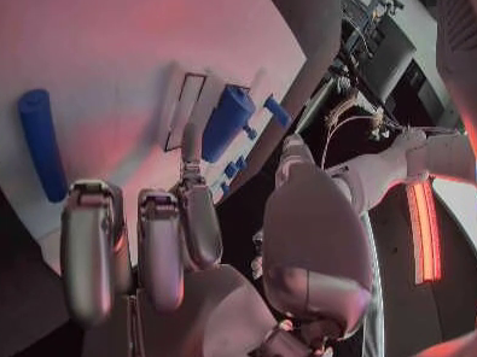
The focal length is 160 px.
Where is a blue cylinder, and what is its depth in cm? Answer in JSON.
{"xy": [234, 107], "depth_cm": 12.0}
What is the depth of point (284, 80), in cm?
23.4
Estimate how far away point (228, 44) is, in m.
0.110
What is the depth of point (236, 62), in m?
0.130
